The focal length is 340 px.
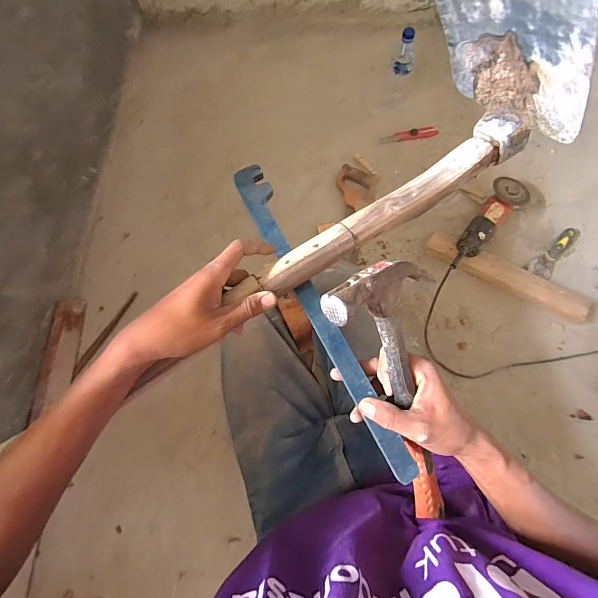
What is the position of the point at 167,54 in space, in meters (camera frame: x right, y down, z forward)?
(-0.424, -0.800, 1.058)

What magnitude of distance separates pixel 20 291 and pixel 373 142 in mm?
967

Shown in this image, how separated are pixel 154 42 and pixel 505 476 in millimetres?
1420

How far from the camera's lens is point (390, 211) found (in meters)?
0.379

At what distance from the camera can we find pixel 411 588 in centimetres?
30.4

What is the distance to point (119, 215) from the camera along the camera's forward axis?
37.29 inches

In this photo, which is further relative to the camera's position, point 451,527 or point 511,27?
point 451,527

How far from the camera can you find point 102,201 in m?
0.942

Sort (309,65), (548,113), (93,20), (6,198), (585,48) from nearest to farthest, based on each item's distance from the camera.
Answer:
(585,48) < (548,113) < (6,198) < (93,20) < (309,65)

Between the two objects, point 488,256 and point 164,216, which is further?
point 164,216

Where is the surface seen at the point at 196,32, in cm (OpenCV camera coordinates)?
(-34.4, -90.6, 108.8)

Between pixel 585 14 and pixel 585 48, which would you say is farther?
pixel 585 48

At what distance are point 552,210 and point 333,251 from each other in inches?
33.73

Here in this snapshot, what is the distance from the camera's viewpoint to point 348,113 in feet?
3.431

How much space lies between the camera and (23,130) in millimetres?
723

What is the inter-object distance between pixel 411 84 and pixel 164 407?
45.91 inches

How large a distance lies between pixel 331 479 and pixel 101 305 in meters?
0.728

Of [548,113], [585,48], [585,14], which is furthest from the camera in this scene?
[548,113]

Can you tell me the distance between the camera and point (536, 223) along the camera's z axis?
88.3 centimetres

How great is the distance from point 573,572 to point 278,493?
34.8 cm

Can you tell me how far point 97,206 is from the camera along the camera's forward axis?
0.939 metres

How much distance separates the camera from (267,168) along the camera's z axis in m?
1.001

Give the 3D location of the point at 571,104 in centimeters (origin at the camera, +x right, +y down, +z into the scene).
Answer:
(26.6, -19.1, 29.9)
